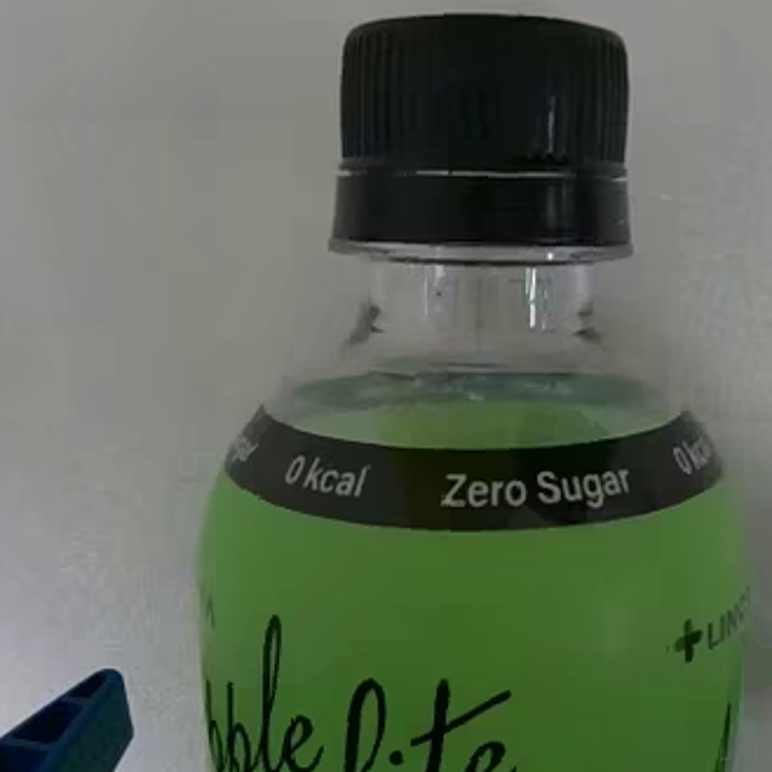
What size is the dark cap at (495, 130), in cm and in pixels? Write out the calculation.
Actual span ≈ 2.8 cm
Edge pixels: (343, 128), (624, 133)
Span in pixels = √((624 − 343)² + (133 − 128)²) = 281 px
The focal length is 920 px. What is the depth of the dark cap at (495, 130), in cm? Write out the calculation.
Distance from the camera = focal length × actual span / span in pixels = 920 × 2.8 / 281 = 9.2 cm
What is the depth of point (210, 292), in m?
0.136
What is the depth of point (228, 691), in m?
0.093
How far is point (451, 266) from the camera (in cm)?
9.0
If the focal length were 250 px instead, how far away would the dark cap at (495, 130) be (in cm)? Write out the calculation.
Distance from the camera = focal length × actual span / span in pixels = 250 × 2.8 / 281 = 2.5 cm
